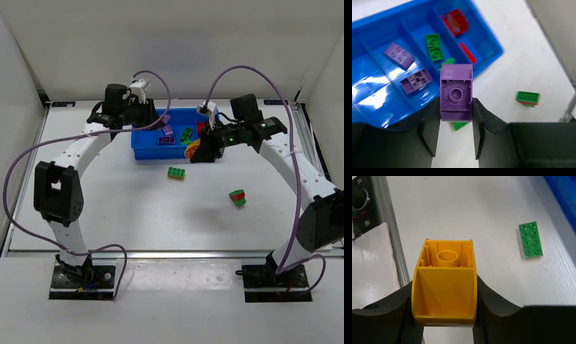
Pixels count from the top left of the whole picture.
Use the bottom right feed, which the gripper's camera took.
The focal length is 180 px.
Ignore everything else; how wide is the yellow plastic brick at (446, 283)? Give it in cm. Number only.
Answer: 3.4
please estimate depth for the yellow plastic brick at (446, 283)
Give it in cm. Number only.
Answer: 9.7
